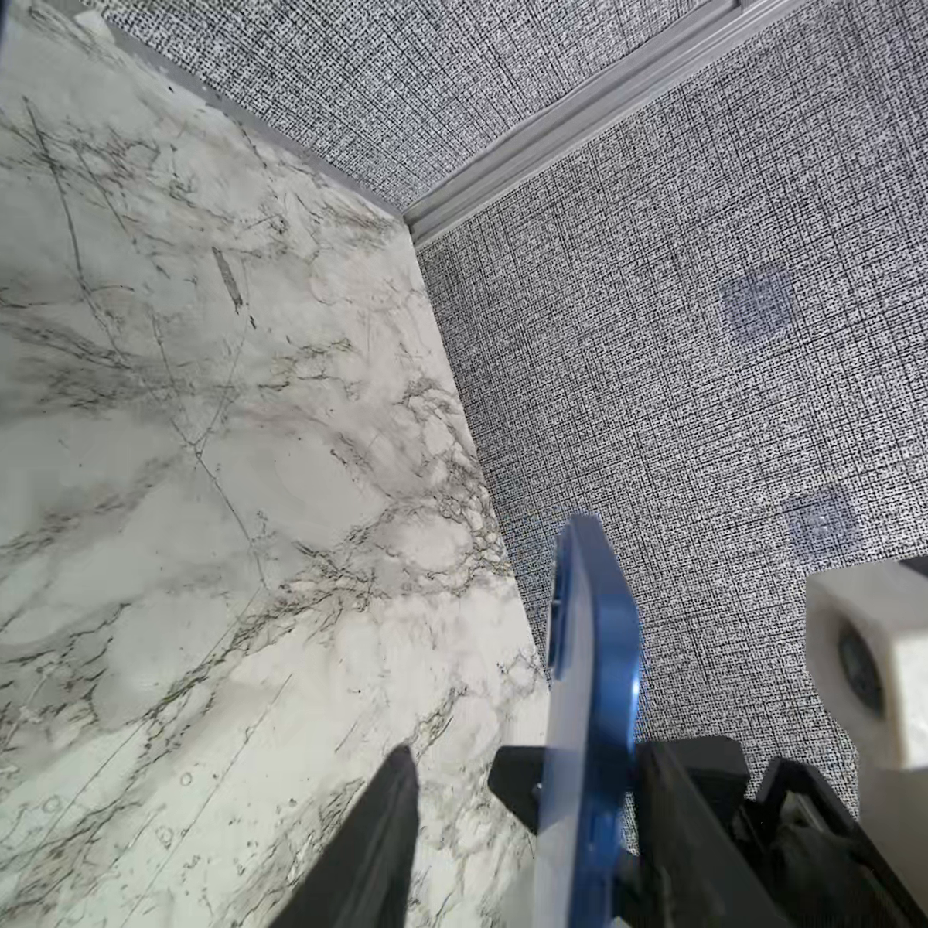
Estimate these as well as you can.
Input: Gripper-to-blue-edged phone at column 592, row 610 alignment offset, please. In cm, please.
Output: Right: 1.2cm; up: 3.2cm.
